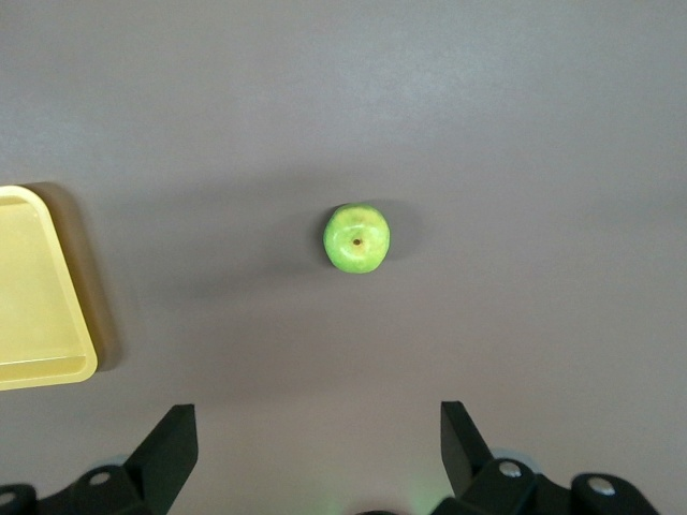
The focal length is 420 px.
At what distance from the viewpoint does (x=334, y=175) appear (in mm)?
499

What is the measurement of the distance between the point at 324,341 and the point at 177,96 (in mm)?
354

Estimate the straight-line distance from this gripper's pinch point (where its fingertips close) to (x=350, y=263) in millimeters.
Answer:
305

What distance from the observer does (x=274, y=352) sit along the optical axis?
0.572 metres

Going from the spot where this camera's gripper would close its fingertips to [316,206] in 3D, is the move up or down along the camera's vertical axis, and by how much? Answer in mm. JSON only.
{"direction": "up", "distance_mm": 124}

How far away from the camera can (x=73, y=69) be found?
1.516 ft

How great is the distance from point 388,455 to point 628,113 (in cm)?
55.8

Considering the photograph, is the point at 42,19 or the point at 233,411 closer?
the point at 42,19

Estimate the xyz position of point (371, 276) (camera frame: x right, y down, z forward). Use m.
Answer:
(0.033, 0.022, 0.539)

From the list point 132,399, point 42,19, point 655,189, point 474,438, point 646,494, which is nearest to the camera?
point 474,438

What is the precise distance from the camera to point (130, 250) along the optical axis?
0.527 metres

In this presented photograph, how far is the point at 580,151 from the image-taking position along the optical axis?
0.491 m

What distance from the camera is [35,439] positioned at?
616mm

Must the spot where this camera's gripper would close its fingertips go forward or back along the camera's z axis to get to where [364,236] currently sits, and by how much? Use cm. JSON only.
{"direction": "forward", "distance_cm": 29.2}

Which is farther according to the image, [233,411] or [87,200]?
[233,411]

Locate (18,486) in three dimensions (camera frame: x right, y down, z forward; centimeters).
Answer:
(-8.1, 5.6, 10.2)

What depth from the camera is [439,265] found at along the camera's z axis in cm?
53.5

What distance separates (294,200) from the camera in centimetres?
50.8

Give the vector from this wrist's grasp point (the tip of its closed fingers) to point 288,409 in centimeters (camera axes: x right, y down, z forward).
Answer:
(-7.3, 15.8, 43.7)

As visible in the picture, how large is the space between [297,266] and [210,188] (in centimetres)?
14.3

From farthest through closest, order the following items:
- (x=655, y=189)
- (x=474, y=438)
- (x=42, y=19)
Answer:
(x=655, y=189)
(x=42, y=19)
(x=474, y=438)

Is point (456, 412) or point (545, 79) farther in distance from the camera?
point (545, 79)

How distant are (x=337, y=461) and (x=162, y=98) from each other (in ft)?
1.821

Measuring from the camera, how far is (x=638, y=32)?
45.2cm

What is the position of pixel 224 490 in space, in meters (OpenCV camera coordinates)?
(-0.191, 0.365, 0.648)

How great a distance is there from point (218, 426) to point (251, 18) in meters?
0.541

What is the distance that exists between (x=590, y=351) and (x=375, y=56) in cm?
48.3
